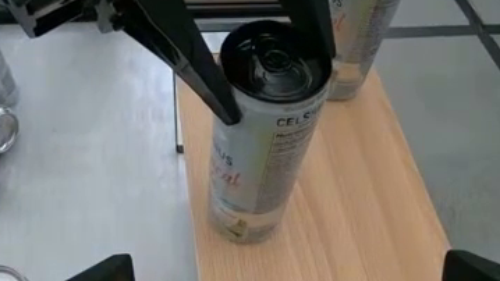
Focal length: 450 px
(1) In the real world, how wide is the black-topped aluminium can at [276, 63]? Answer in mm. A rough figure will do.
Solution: 52 mm
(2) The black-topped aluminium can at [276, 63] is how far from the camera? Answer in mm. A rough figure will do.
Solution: 217 mm
